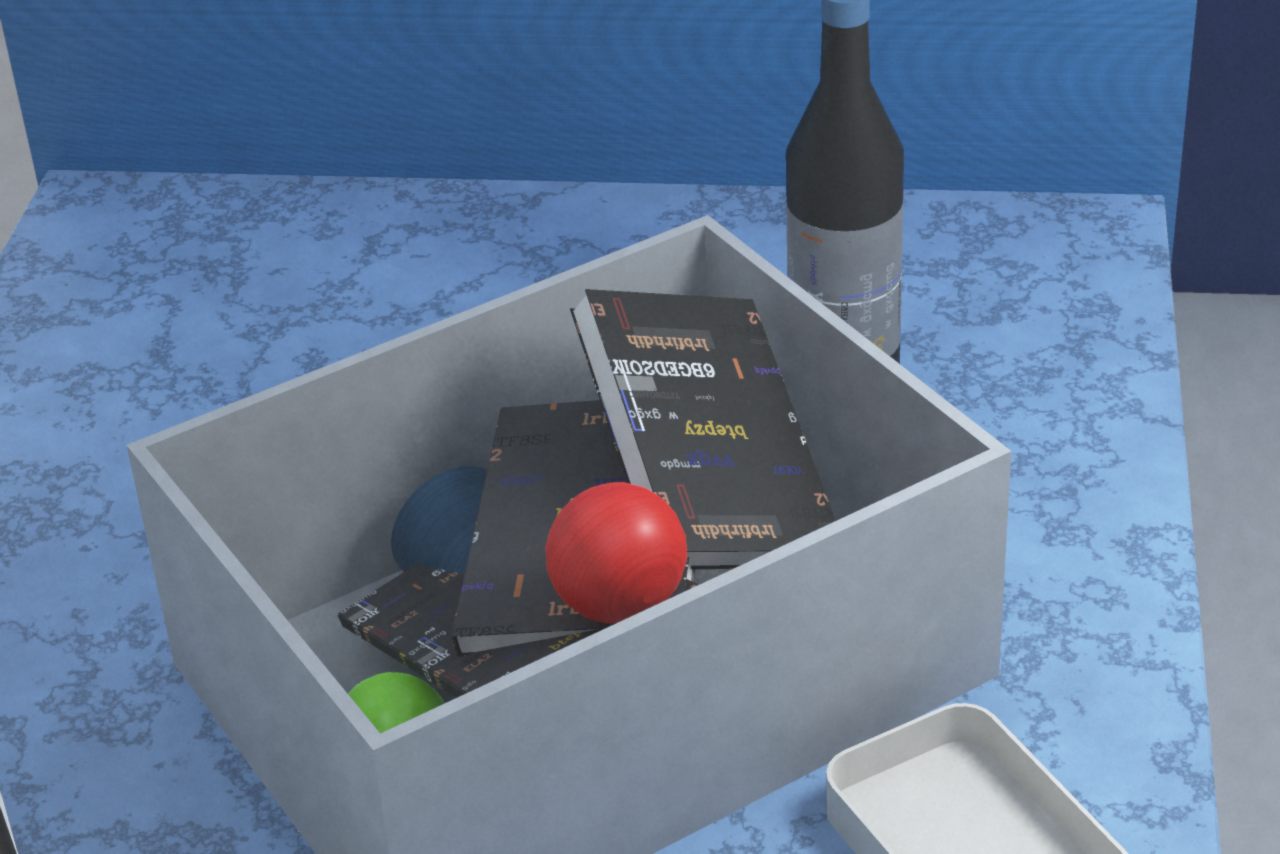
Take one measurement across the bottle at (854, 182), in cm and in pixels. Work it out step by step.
Physical size ≈ 7.5 cm
Edges: (786, 182), (903, 182)
Size in the image = 903 - 786 = 117 px
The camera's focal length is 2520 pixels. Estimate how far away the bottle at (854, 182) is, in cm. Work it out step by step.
Distance = focal length × physical size / size in the image = 2520 × 7.5 / 117 = 161.5 cm
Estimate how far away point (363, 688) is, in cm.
141.6
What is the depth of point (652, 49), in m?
1.878
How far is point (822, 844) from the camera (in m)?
1.398
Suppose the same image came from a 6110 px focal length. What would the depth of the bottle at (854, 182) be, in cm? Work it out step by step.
Distance = focal length × physical size / size in the image = 6110 × 7.5 / 117 = 391.7 cm
